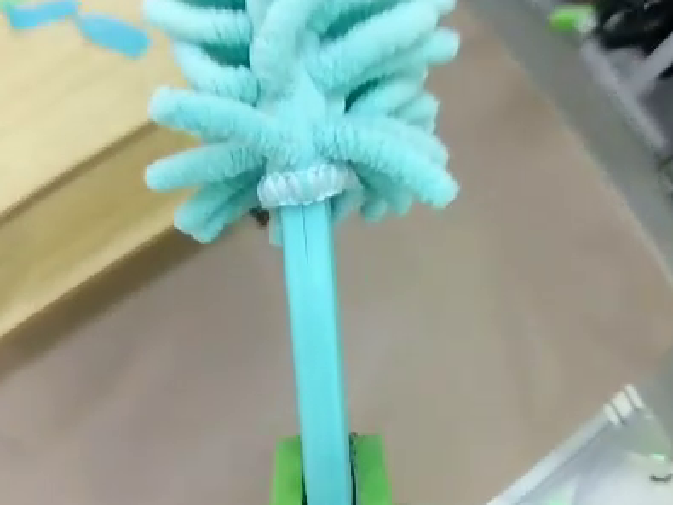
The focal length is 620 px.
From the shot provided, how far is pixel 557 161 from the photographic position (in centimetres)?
76.0

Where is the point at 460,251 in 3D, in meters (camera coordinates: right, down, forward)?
(0.144, -0.002, 0.707)

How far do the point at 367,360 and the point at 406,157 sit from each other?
0.567 m

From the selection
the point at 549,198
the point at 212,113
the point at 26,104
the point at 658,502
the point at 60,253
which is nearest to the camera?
the point at 212,113

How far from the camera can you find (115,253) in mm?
491

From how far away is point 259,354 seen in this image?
0.645m

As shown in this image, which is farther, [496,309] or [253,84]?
[496,309]

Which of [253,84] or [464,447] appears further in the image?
[464,447]

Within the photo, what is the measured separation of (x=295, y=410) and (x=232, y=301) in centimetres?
13.5

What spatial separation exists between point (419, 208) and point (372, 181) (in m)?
0.607

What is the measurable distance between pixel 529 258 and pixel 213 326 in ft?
1.230

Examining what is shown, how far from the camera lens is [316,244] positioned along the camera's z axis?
107 mm

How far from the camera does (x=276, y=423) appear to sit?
0.628 metres

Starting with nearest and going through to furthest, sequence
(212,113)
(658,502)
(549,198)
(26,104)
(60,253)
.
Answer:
(212,113)
(26,104)
(60,253)
(658,502)
(549,198)

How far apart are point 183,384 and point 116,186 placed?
0.758 ft

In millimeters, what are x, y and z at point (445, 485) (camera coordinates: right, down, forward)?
(122, 250, 633)

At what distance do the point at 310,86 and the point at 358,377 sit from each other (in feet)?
1.886

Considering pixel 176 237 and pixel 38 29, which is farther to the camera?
pixel 176 237

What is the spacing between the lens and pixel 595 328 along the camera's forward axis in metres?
0.707

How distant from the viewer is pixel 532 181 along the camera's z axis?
74.6cm

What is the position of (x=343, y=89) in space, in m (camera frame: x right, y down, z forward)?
(0.001, -0.028, 0.104)

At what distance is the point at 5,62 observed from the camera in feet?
1.089

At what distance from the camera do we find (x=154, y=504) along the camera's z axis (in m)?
0.588
